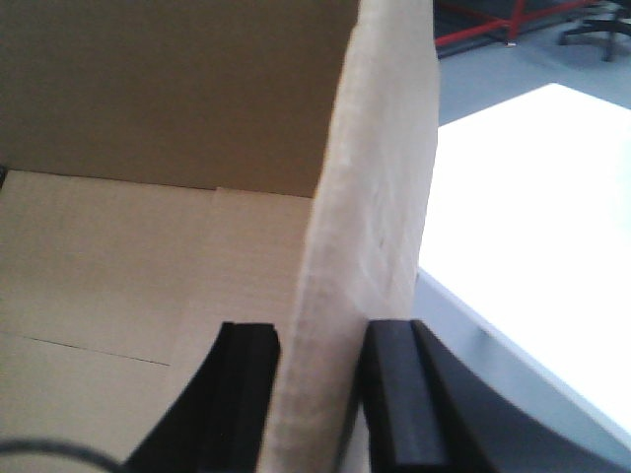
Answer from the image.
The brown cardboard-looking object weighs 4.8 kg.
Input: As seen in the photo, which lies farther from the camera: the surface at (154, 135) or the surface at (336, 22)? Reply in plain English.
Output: Of the surface at (154, 135) and the surface at (336, 22), the one farther from the camera is the surface at (154, 135).
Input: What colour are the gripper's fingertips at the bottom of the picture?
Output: Black
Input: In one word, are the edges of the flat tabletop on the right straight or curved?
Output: Straight
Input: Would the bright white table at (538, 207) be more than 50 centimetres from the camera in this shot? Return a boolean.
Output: true
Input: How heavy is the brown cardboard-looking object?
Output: It weighs 4.8 kg.
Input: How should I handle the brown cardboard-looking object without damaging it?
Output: Hold it gently but securely, and avoid squeezing hard enough to crush or dent it.
